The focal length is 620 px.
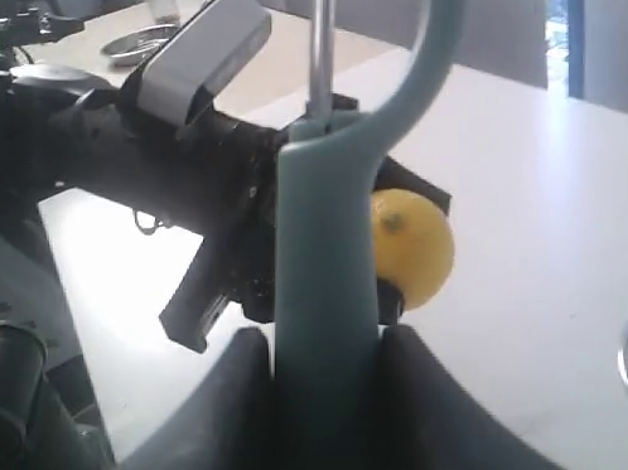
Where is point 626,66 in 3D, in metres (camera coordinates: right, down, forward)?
(0.574, -0.311, 1.141)

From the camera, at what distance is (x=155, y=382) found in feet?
2.091

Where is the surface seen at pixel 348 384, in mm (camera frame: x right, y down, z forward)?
(6, 25, 105)

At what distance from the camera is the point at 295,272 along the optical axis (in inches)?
4.32

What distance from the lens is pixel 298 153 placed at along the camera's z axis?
0.113 metres

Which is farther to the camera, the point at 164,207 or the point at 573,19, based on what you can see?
the point at 573,19

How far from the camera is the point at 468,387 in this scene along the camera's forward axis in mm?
544

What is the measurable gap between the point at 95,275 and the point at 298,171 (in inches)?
30.50

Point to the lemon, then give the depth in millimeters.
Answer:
(415, 248), 274 millimeters

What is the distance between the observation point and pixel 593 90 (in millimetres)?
1224

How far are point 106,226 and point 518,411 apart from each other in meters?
0.655

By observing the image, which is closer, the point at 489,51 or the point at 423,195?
the point at 423,195

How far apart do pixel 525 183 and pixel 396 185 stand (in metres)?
0.514

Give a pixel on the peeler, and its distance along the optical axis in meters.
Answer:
(323, 311), 0.107 meters

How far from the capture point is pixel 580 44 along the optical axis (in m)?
1.184

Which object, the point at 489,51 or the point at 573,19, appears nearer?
the point at 573,19

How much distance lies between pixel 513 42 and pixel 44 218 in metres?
0.980

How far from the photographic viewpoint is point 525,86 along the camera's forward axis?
1.006 meters

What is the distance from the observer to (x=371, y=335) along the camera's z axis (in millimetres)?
109

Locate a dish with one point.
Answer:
(140, 44)
